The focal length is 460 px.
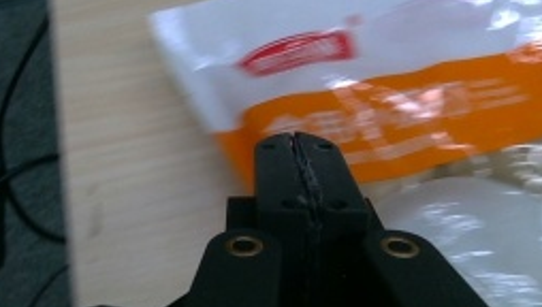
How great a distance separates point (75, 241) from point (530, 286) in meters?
0.146

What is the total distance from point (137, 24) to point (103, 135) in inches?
2.40

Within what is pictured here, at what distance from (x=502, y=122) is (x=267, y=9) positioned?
9.8 cm

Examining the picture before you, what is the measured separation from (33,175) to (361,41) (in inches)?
40.72

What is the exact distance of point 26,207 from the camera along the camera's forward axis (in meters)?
1.001

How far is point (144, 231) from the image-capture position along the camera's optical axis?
0.170m

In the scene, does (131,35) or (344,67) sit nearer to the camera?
(344,67)

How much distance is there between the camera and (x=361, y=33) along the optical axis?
0.602 ft

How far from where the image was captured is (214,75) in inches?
7.10

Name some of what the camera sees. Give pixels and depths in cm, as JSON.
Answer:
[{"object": "pouch", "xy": [440, 88], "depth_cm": 16.7}]

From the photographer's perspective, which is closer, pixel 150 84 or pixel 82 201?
pixel 82 201

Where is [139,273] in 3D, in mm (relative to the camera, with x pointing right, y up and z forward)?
(-47, -43, 163)

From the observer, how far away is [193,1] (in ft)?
0.733

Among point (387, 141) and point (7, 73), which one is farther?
point (7, 73)

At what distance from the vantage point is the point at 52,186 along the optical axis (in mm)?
1021

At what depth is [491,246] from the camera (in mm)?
120

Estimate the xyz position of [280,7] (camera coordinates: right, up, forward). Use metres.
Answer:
(0.004, 0.060, 0.190)

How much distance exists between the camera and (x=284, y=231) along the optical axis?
0.268 feet
